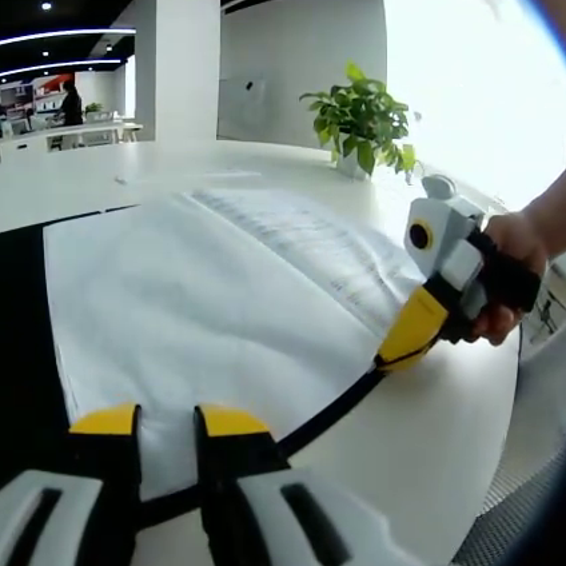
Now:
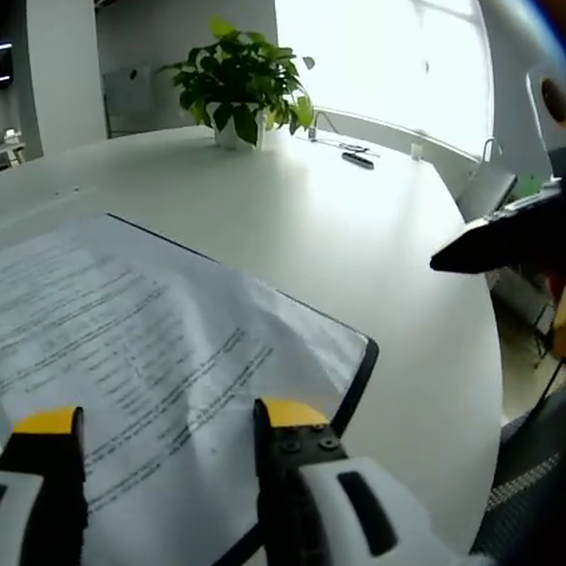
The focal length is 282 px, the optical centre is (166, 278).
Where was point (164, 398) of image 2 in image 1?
[370, 266]
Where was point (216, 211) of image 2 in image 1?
[356, 209]
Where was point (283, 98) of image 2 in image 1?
[393, 142]
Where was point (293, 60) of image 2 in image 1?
[405, 113]
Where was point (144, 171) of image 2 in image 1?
[292, 172]
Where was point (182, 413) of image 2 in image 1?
[379, 273]
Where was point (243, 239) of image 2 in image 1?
[377, 227]
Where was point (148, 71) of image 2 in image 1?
[264, 86]
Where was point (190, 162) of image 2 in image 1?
[323, 175]
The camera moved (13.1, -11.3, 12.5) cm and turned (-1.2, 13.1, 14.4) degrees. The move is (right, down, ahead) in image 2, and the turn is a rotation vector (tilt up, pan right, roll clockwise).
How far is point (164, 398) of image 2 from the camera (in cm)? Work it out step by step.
Match in image 1: (370, 266)
Lens distortion: too large to triangulate
Estimated depth ≈ 12.5 cm
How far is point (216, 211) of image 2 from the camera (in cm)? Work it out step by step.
Match in image 1: (356, 209)
Lens distortion: too large to triangulate
Estimated depth ≈ 32.4 cm
